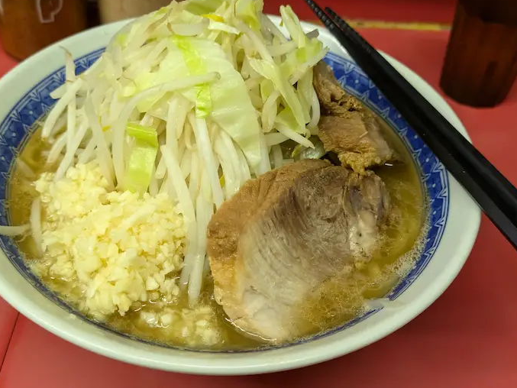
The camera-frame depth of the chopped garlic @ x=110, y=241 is 9.9 inches.
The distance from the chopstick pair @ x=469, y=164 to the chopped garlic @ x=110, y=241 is 6.1 inches.
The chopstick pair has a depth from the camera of 10.4 inches.
